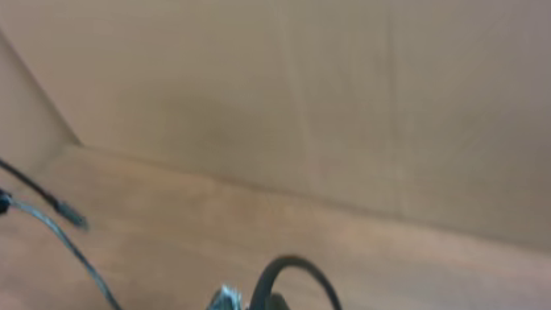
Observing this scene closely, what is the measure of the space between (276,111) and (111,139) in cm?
51.7

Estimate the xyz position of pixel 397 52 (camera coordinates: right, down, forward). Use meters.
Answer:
(0.140, -0.118, 0.498)

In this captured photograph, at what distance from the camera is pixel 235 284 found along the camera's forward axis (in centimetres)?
69.6

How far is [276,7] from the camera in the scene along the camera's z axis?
529 mm

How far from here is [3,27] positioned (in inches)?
34.23

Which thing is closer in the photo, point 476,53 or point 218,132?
point 476,53

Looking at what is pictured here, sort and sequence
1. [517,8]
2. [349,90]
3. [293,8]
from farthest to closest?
[349,90]
[293,8]
[517,8]

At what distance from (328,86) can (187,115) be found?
308 millimetres

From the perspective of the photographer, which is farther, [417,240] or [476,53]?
[417,240]

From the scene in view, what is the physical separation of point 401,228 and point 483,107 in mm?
265

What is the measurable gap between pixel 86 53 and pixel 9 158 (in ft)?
1.36

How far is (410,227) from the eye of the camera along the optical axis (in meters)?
0.69

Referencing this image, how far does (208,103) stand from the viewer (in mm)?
730

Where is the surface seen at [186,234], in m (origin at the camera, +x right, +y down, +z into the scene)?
(-0.168, 0.149, 0.799)

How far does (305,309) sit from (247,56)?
1.250ft

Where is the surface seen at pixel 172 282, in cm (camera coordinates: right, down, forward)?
(-17.8, 22.0, 72.8)

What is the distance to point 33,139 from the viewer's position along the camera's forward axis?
105.7 cm

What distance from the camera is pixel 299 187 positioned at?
0.78 m

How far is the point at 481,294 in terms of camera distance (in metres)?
0.59

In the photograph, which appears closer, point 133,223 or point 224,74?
point 224,74

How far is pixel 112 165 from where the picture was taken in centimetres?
101.2

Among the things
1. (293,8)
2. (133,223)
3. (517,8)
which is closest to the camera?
(517,8)

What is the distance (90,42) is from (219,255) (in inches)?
17.66
